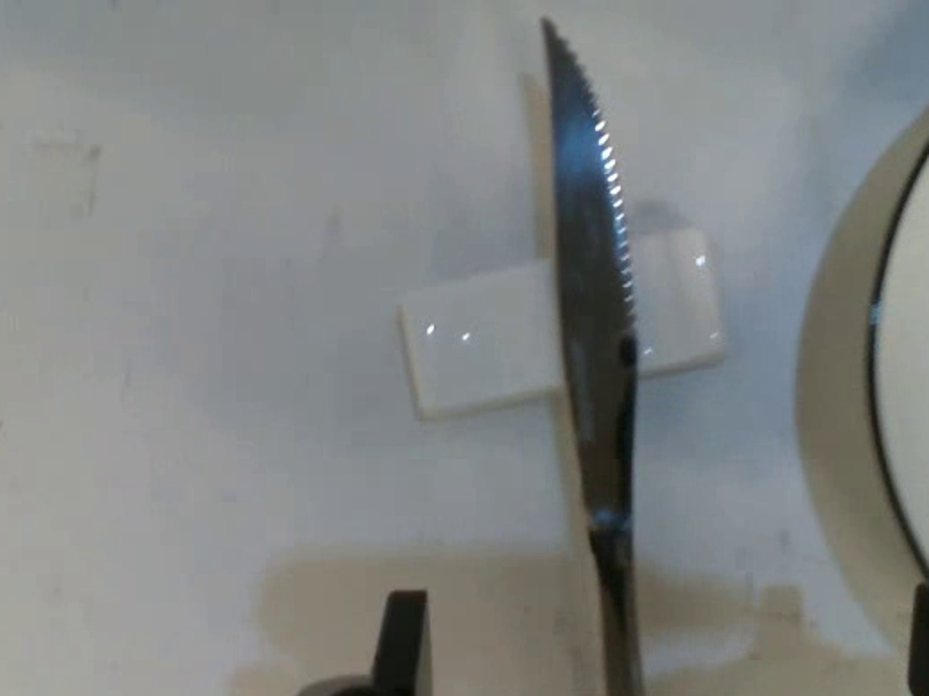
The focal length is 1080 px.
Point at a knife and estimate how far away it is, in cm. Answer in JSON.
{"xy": [592, 250], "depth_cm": 25.2}
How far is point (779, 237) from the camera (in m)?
0.262
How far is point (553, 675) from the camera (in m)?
0.268
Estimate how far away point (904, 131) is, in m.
0.258
